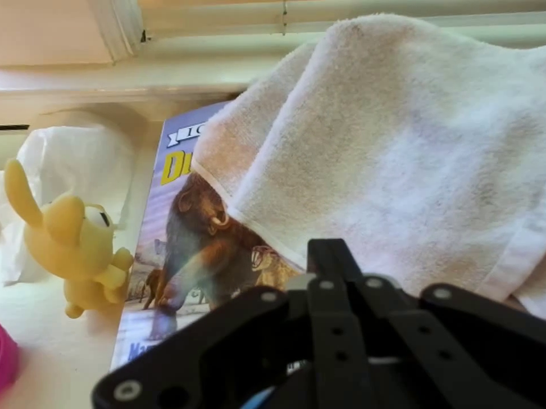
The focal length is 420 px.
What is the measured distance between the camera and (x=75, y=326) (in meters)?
0.302

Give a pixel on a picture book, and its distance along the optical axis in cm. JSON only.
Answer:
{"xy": [173, 245], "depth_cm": 27.6}

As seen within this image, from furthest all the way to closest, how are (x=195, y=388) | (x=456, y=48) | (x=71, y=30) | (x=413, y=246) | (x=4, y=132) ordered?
(x=4, y=132), (x=71, y=30), (x=456, y=48), (x=413, y=246), (x=195, y=388)

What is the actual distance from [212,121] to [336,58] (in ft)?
0.302

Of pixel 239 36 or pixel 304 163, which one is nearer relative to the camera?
pixel 304 163

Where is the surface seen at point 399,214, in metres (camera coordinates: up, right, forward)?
(-0.006, 0.072, 0.241)

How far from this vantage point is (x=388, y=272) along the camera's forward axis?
228mm

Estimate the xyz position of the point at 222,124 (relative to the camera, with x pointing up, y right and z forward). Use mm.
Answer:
(54, -35, 284)

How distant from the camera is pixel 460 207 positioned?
9.03 inches

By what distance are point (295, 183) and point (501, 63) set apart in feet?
0.571

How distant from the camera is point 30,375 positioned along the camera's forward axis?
0.284m

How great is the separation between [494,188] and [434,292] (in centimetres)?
13.6

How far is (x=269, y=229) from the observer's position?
0.257 metres

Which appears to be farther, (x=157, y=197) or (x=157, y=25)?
(x=157, y=25)

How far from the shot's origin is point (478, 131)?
24.9cm

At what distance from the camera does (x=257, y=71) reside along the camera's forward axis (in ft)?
1.171

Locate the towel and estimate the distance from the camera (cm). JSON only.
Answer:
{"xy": [400, 165], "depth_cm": 25.7}

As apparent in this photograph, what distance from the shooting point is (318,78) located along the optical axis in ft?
0.891

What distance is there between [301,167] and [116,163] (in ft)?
0.635
